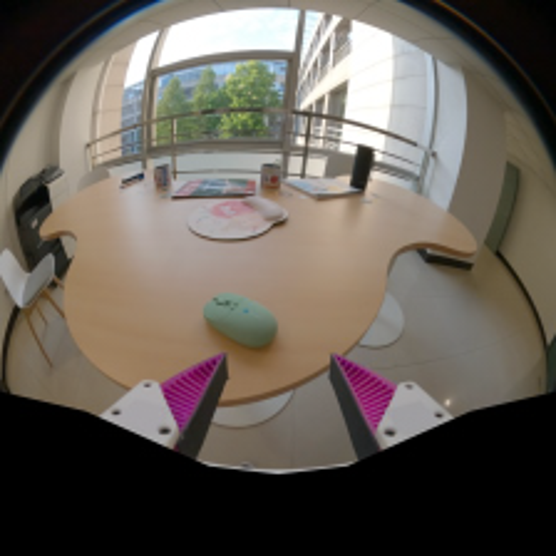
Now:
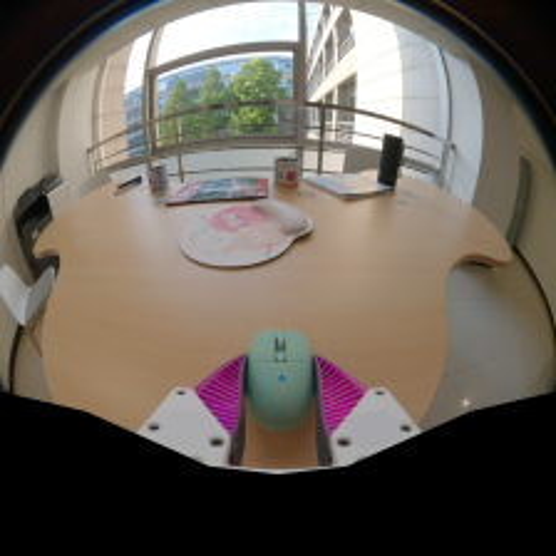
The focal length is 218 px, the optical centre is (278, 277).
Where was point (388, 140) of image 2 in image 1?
[360, 149]
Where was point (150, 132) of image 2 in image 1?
[146, 132]
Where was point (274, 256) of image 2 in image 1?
[257, 234]
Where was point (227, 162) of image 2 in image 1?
[217, 164]
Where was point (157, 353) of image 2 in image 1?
[176, 288]
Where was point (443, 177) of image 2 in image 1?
[422, 183]
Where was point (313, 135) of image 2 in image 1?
[300, 141]
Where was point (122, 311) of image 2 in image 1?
[146, 266]
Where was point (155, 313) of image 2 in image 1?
[173, 267]
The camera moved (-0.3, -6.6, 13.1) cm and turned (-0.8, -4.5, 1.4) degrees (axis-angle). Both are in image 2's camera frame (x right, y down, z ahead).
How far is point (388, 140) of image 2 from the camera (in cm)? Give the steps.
Match in image 1: (360, 149)
Lens distortion: too large to triangulate
Depth ≈ 59.8 cm
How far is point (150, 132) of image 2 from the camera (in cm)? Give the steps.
Match in image 1: (146, 132)
Lens distortion: too large to triangulate
Depth ≈ 152.9 cm
